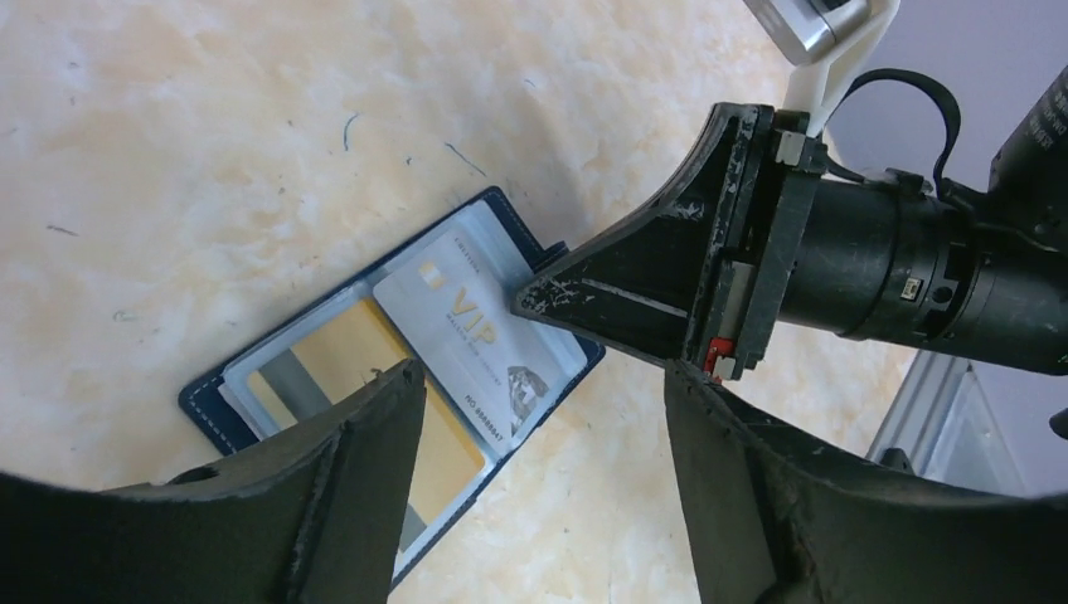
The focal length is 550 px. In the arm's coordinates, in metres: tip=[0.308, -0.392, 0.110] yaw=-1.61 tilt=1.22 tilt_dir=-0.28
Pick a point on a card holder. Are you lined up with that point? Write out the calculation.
Card holder: at (202, 402)
Where the gripper would land if it went straight down: (416, 399)
Offset right in the image ≈ -0.077 m
Offset up in the image ≈ -0.006 m
Image right, in the arm's axes = (cos(yaw), sin(yaw)) = (cos(-1.61), sin(-1.61)) = (-0.039, -0.999)
Image up, in the arm's axes = (-sin(yaw), cos(yaw)) = (0.999, -0.039)
Move = offset right * image right + offset up * image up = -0.077 * (-0.039, -0.999) + (-0.006) * (0.999, -0.039) = (-0.003, 0.077) m
Goal = tip + move = (0.308, -0.392) + (-0.003, 0.077) = (0.305, -0.315) m
Length of the move = sqrt((-0.003)^2 + 0.077^2) = 0.077 m
Lined up (within 0.02 m)? 0.077 >= 0.02, so no
